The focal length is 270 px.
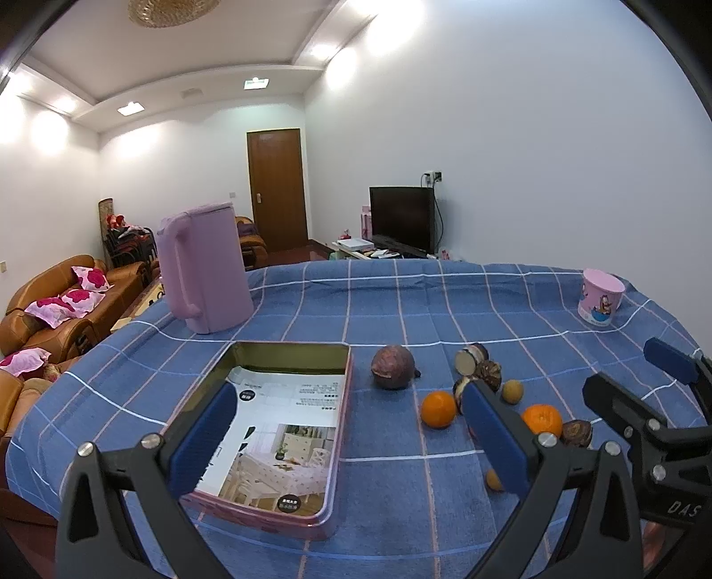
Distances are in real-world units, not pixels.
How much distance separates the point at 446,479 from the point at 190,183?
4.514m

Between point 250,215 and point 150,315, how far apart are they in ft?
13.104

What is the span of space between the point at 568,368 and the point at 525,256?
1137 millimetres

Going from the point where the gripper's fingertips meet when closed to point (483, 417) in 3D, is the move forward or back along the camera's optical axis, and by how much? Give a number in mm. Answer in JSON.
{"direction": "back", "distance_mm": 45}

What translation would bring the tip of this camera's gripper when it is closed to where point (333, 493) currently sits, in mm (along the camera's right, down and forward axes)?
(-10, 87, 14)

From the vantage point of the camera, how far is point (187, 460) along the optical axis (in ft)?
0.205

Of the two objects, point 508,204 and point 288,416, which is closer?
point 288,416

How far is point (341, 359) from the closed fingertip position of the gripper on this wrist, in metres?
0.178

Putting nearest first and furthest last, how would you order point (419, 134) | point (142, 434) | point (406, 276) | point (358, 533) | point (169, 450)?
point (169, 450) → point (358, 533) → point (142, 434) → point (406, 276) → point (419, 134)

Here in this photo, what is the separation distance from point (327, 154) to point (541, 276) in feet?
11.317

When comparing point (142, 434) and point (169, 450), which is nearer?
point (169, 450)

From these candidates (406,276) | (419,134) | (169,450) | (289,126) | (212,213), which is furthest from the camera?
(289,126)

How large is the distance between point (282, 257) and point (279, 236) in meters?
0.486

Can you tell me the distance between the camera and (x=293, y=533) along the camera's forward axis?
13.1cm

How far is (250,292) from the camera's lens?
1.795 feet

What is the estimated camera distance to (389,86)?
170.9 cm

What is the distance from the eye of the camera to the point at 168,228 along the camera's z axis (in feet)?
1.034

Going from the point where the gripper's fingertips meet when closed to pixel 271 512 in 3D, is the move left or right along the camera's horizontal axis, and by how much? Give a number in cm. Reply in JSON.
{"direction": "left", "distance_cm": 4.6}

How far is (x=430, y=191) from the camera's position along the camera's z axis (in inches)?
61.39

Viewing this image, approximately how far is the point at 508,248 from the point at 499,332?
1134 millimetres

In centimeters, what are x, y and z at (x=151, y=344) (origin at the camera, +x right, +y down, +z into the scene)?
(-33.5, 6.8, 37.3)

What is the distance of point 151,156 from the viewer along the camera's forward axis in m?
2.905

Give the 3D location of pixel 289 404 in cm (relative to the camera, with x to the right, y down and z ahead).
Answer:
(-6.4, 10.8, 27.6)

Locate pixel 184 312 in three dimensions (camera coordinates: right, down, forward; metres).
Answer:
(-0.256, 0.013, 0.372)

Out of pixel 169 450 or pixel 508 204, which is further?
pixel 508 204

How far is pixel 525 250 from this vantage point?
45.63 inches

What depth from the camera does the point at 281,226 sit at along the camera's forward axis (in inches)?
167.99
